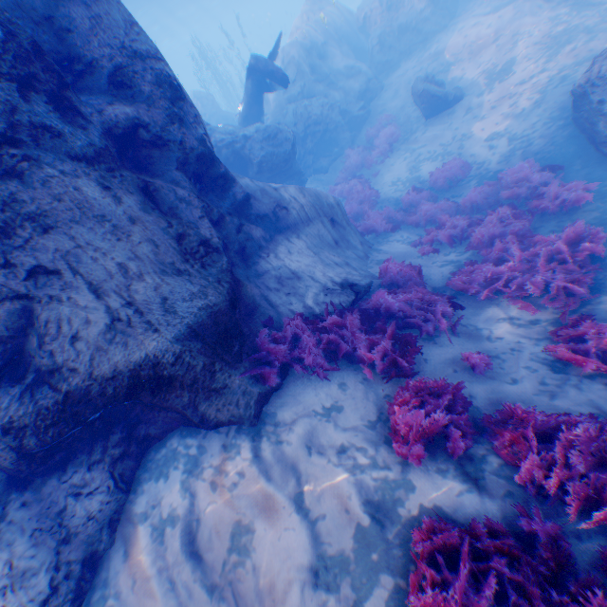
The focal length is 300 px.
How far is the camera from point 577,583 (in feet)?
7.73

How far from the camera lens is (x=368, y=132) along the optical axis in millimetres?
16000

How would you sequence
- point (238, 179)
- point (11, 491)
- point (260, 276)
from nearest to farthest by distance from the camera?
point (11, 491)
point (260, 276)
point (238, 179)

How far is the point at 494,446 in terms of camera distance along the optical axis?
3.63 m

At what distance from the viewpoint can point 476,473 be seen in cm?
342

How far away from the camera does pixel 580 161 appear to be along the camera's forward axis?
26.4 feet

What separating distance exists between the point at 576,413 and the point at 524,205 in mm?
5783

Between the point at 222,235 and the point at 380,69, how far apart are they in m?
18.2

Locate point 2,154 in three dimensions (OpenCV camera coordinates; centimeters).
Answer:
(-330, -164, 332)

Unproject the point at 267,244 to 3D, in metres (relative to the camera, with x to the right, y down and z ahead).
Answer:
(-0.86, -1.43, 7.31)

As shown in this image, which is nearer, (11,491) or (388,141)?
(11,491)

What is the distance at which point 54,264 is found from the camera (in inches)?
141

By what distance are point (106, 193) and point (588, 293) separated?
303 inches

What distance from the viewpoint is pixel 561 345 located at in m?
4.40

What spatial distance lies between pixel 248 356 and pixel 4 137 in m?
3.85

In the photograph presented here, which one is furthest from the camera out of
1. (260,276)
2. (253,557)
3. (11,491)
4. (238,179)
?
(238,179)

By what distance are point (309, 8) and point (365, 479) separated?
90.0ft

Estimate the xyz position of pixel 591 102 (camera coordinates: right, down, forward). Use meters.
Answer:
(6.93, -4.83, 7.30)

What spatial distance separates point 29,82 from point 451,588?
21.7ft

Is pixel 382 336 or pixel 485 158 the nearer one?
pixel 382 336

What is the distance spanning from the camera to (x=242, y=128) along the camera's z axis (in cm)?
1596

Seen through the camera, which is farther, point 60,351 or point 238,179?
point 238,179

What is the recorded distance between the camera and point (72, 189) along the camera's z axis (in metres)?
3.65
